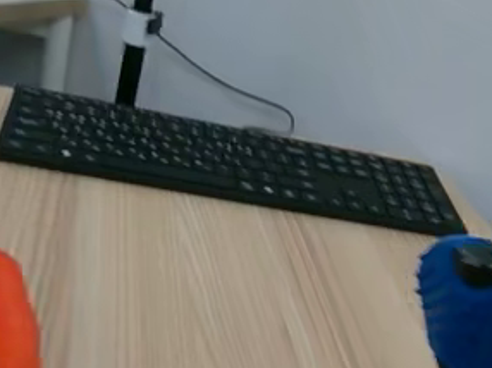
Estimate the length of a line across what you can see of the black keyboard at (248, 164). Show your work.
Actual size ≈ 41.5 cm
Endpoints: (4, 122), (450, 199)
Size in the image = sqrt((450 - 4)^2 + (199 - 122)^2) = 453 px
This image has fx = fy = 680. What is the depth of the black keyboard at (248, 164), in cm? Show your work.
Distance from the camera = focal length * actual size / size in the image = 680 * 41.5 / 453 = 62.3 cm
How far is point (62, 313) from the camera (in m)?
0.404
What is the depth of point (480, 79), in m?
0.701
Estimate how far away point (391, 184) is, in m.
0.642
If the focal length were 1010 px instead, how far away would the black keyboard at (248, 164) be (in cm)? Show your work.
Distance from the camera = focal length * actual size / size in the image = 1010 * 41.5 / 453 = 92.5 cm
